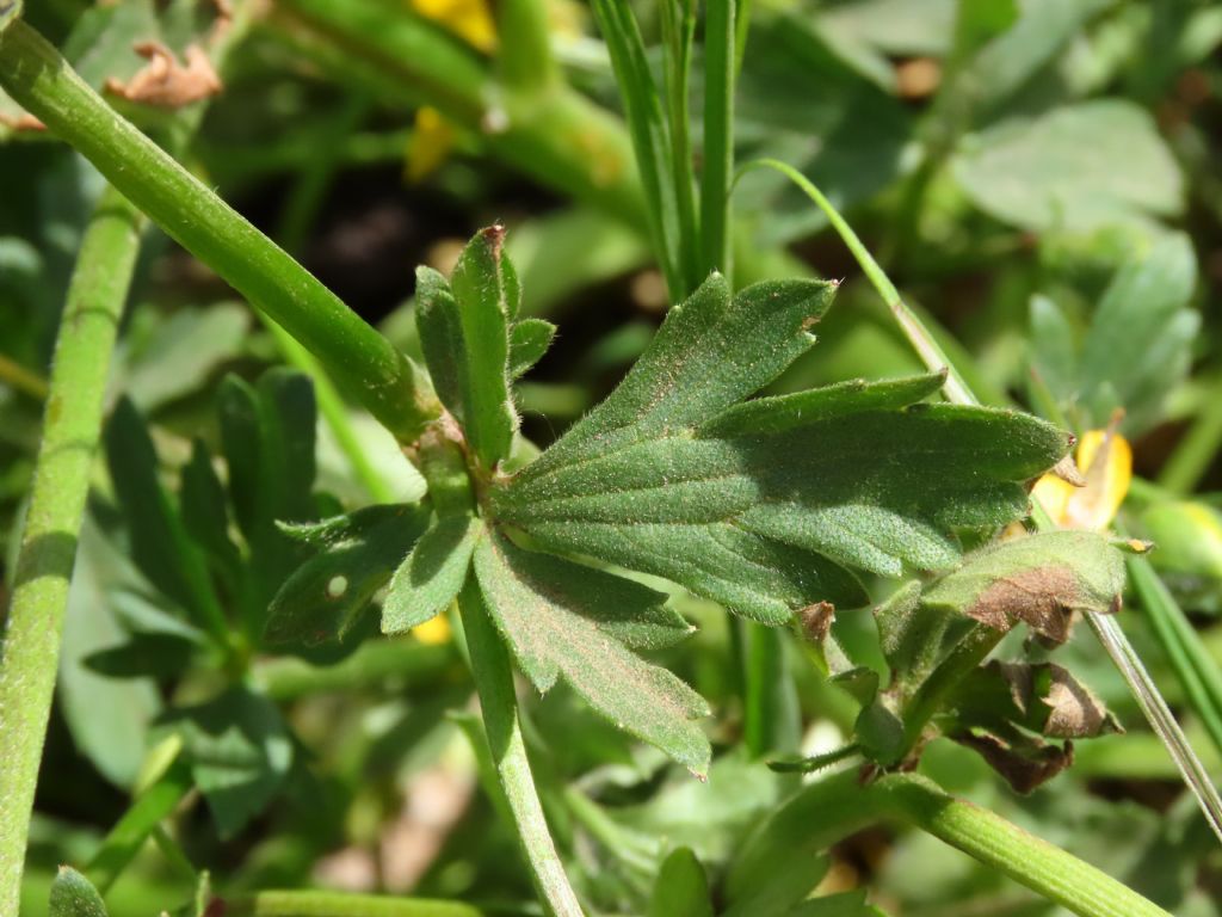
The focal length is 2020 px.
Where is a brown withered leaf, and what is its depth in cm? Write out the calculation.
Location: (1035, 583)
Opposite edges: (923, 601), (1123, 568)
Apparent size = √((1123 - 923)² + (601 - 568)²) = 203 px
Real size ≈ 1.1 cm
Depth = focal length × real size / apparent size = 2020 × 1.1 / 203 = 10.9 cm
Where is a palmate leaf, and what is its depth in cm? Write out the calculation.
Location: (773, 466)
Opposite edges: (505, 480), (1048, 466)
Apparent size = √((1048 - 505)² + (480 - 466)²) = 543 px
Real size ≈ 3.2 cm
Depth = focal length × real size / apparent size = 2020 × 3.2 / 543 = 11.9 cm
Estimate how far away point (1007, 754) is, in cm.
12.3
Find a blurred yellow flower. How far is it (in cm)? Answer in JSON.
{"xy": [1099, 487], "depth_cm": 13.7}
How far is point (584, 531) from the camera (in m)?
0.122
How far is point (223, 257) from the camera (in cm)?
12.0
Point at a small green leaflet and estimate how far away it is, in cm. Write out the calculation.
Location: (593, 641)
Opposite edges: (480, 543), (708, 742)
Apparent size = √((708 - 480)² + (742 - 543)²) = 303 px
Real size ≈ 1.8 cm
Depth = focal length × real size / apparent size = 2020 × 1.8 / 303 = 12.0 cm
